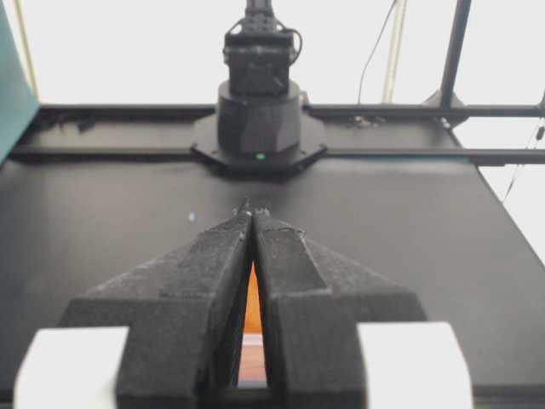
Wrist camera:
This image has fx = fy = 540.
excess range of point column 347, row 156 relative to point column 484, row 253: 188 millimeters.
estimated depth of point column 535, row 307: 479 millimeters.
depth reading for point column 498, row 319: 463 millimeters.
point column 530, row 347 distance to camera: 436 millimeters.
camera range to point column 490, row 314: 469 millimeters.
point column 472, row 271 depth value: 523 millimeters.
